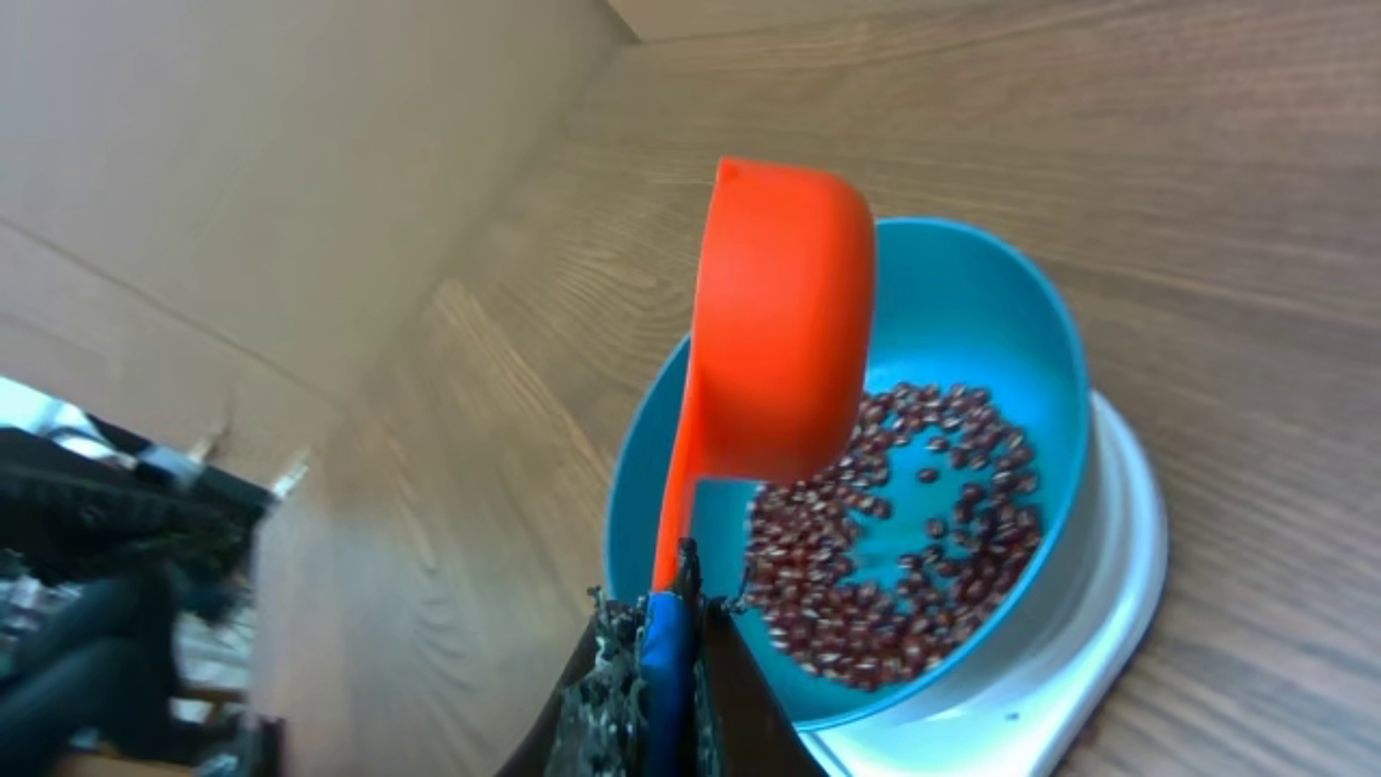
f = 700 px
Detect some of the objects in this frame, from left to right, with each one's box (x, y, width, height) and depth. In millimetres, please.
- blue bowl: [606, 218, 484, 512]; 239 mm
- white kitchen scale: [801, 393, 366, 384]; 211 mm

